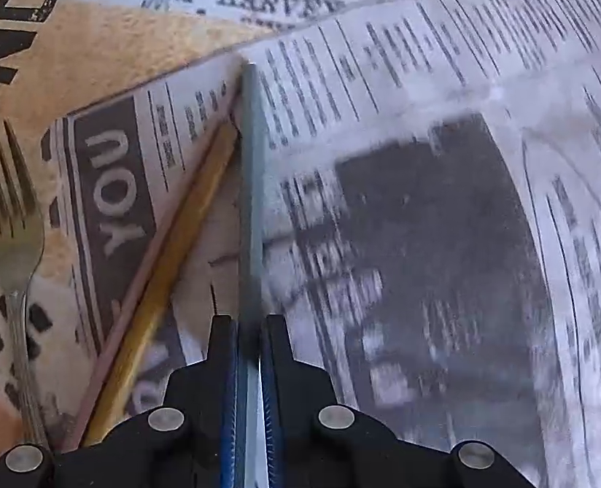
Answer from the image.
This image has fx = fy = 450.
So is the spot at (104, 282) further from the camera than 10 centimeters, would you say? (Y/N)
Y
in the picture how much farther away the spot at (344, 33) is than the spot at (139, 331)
It's 2.1 centimeters farther away.
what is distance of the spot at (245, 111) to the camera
Estimated at 14.1 centimeters.
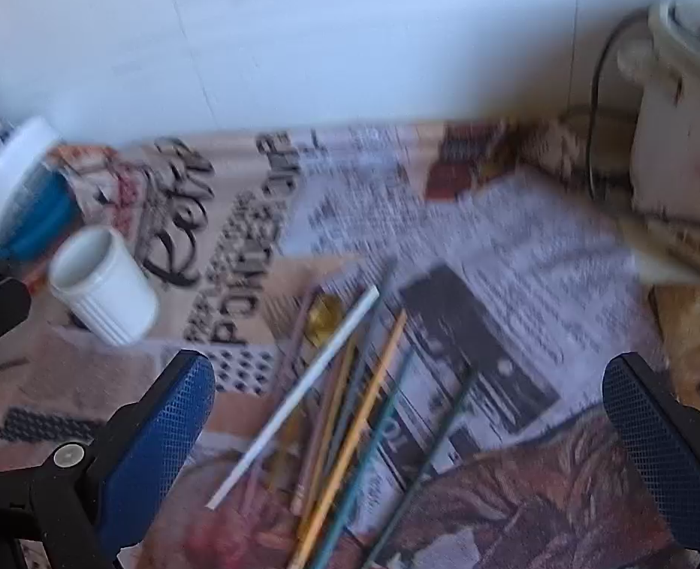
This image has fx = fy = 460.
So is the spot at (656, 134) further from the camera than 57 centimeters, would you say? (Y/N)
N
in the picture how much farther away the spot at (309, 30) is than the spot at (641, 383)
It's 35.3 centimeters farther away.
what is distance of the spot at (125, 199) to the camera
Estimated at 60.4 centimeters.
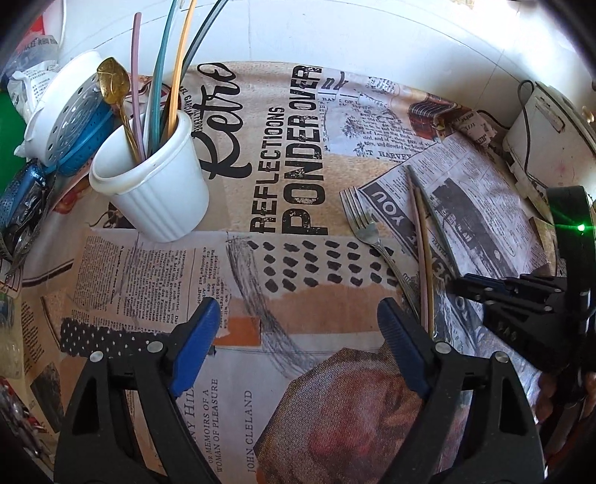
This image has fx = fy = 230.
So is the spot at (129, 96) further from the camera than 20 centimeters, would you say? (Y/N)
Y
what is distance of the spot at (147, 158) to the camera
Estimated at 15.7 centimeters.
